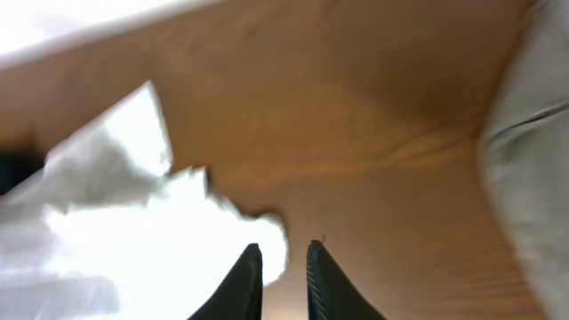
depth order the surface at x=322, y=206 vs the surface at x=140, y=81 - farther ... surface at x=140, y=81
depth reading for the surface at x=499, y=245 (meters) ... 0.304
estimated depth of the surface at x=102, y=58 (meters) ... 0.551
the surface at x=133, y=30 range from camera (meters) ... 0.543
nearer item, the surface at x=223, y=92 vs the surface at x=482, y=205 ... surface at x=482, y=205
